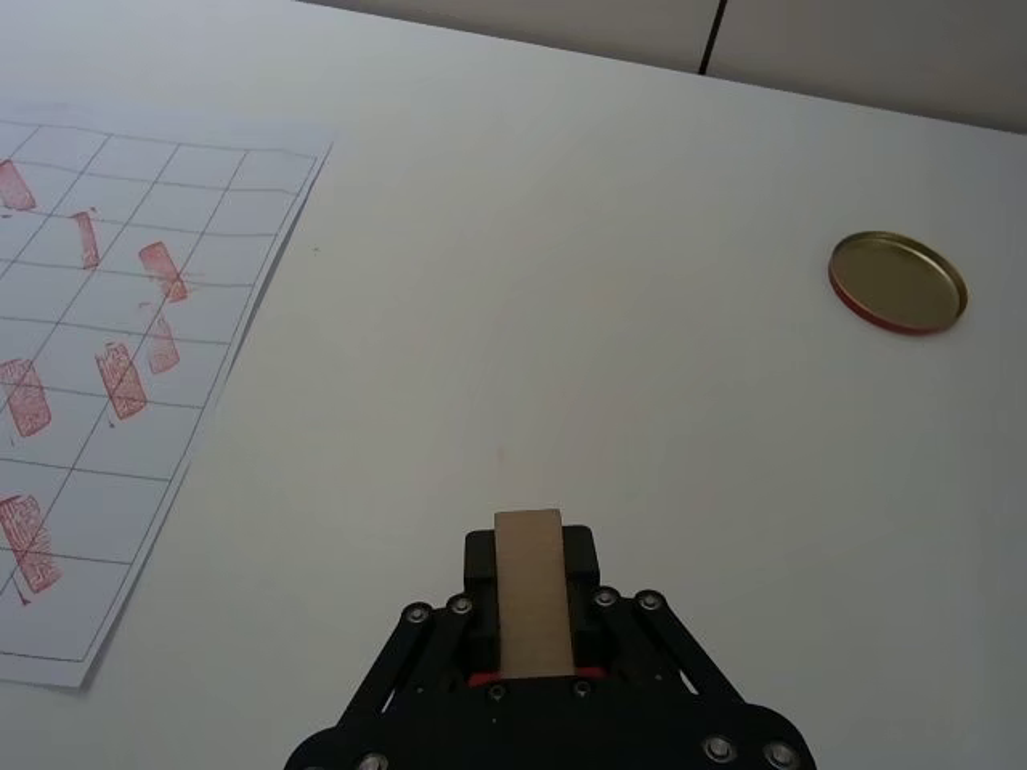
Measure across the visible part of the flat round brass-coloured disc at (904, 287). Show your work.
True size ~ 6.5 cm
Edges: (834, 252), (961, 315)
Size in pixels = sqrt((961 - 834)**2 + (315 - 252)**2) = 142 px
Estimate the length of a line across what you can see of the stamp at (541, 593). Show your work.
True size ~ 1.7 cm
Edges: (498, 595), (567, 592)
Size in pixels = sqrt((567 - 498)**2 + (595 - 592)**2) = 69 px
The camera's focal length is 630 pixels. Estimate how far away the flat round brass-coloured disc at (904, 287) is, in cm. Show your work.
Distance from the camera = focal length * true size / size in pixels = 630 * 6.5 / 142 = 28.8 cm
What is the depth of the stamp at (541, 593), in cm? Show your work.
Distance from the camera = focal length * true size / size in pixels = 630 * 1.7 / 69 = 15.5 cm
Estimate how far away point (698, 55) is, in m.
0.396
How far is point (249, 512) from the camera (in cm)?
23.6
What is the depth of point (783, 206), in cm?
33.9
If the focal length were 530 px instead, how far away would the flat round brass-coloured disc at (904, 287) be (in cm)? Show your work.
Distance from the camera = focal length * true size / size in pixels = 530 * 6.5 / 142 = 24.3 cm
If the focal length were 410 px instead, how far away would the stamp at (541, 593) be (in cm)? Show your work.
Distance from the camera = focal length * true size / size in pixels = 410 * 1.7 / 69 = 10.1 cm
